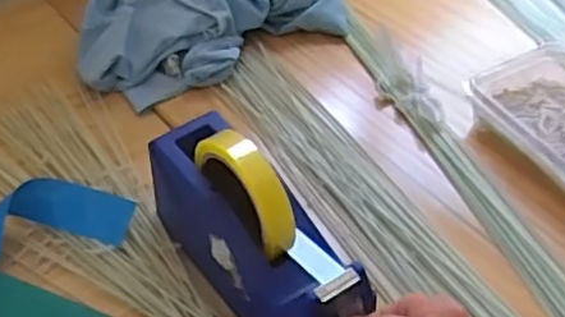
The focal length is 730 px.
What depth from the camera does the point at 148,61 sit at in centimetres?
73.3

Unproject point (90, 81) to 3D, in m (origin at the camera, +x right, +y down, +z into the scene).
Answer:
(-0.195, -0.079, 0.730)

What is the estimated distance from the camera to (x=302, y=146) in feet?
2.24

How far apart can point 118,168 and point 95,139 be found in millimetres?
47

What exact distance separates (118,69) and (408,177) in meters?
0.30

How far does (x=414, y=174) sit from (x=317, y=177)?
0.08 m

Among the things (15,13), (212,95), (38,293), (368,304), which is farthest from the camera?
(15,13)

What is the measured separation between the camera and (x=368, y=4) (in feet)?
2.79

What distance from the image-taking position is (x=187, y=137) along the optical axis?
56.3 centimetres

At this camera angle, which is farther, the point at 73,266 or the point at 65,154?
the point at 65,154

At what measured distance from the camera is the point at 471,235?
60.5 cm

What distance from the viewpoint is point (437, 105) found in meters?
0.69

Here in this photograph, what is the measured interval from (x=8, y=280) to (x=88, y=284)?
0.06 metres

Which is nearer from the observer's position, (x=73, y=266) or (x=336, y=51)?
(x=73, y=266)

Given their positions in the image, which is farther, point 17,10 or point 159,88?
point 17,10

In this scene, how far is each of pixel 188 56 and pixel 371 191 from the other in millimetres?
237

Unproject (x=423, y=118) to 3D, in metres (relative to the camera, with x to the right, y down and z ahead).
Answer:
(0.129, -0.037, 0.693)

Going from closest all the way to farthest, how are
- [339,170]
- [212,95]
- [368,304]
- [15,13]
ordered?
[368,304] → [339,170] → [212,95] → [15,13]

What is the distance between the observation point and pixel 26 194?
1.991 feet

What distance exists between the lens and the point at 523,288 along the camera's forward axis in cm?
57.0

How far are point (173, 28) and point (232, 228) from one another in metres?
0.29

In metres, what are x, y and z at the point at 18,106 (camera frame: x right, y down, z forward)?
(-0.265, -0.052, 0.714)

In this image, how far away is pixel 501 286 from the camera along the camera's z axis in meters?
0.57
